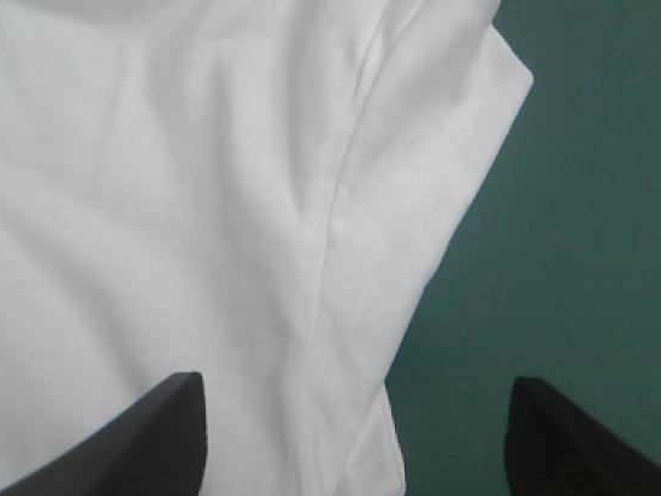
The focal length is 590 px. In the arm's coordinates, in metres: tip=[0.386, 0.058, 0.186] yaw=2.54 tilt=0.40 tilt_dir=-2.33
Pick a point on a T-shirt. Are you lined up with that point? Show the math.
T-shirt: pixel (223, 189)
Spot straight below the gripper: (336, 356)
Error right in the image ~ -0.044 m
Error up in the image ~ 0.062 m
Image right, in the arm's axes = (cos(yaw), sin(yaw)) = (cos(2.54), sin(2.54)) = (-0.824, 0.566)
Image up, in the arm's axes = (-sin(yaw), cos(yaw)) = (-0.566, -0.824)
Move = error right * image right + error up * image up = -0.044 * (-0.824, 0.566) + 0.062 * (-0.566, -0.824) = (0.001, -0.076) m
New position = tip + move = (0.386, 0.058) + (0.001, -0.076) = (0.387, -0.018) m
Distance to move = sqrt(0.001**2 + (-0.076)**2) = 0.076 m
Lined up (within 0.02 m)? 0.076 >= 0.02, so no
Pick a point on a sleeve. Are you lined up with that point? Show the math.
Sleeve: pixel (450, 84)
Spot straight below the gripper: (336, 356)
Error right in the image ~ 0.044 m
Error up in the image ~ 0.108 m
Image right, in the arm's axes = (cos(yaw), sin(yaw)) = (cos(2.54), sin(2.54)) = (-0.824, 0.566)
Image up, in the arm's axes = (-sin(yaw), cos(yaw)) = (-0.566, -0.824)
Move = error right * image right + error up * image up = 0.044 * (-0.824, 0.566) + 0.108 * (-0.566, -0.824) = (-0.097, -0.064) m
New position = tip + move = (0.386, 0.058) + (-0.097, -0.064) = (0.289, -0.006) m
Distance to move = sqrt((-0.097)**2 + (-0.064)**2) = 0.116 m
Lined up (within 0.02 m)? 0.116 >= 0.02, so no
